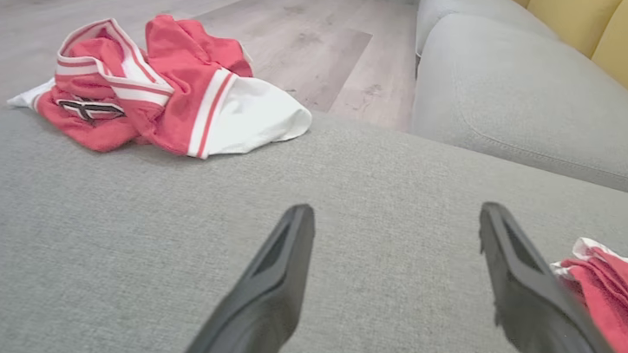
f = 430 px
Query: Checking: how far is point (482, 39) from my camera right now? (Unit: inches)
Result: I'd say 43.2 inches.
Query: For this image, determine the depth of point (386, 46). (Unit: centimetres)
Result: About 220.3 centimetres from the camera.
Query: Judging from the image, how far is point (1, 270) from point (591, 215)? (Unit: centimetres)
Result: roughly 45.1 centimetres
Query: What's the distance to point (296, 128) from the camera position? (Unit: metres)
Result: It's about 0.427 metres away.
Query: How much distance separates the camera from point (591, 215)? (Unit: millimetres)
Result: Roughly 372 millimetres from the viewpoint.
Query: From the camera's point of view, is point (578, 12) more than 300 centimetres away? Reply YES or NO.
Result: NO
